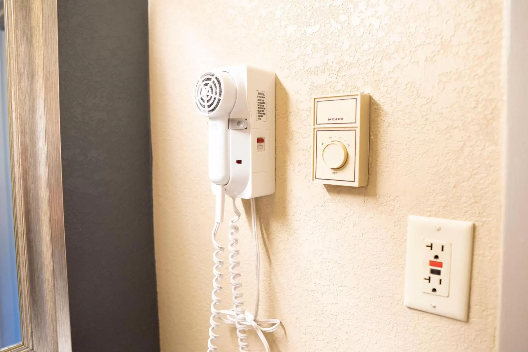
Q1. real length of the outlet cover plate?
A. 9 inches
B. 2 inches
C. 5 inches
A1. C. 5 inches

Q2. How wide do my fingers need to spread to hold the wall-mounted hair dryer located at x=239, y=130?
A. 4 inches
B. 8 inches
A2. A. 4 inches

Q3. Which one is farther, camera-wise: the outlet cover plate or the wall-mounted hair dryer located at x=239, y=130?
A. the wall-mounted hair dryer
B. the outlet cover plate
A3. A. the wall-mounted hair dryer

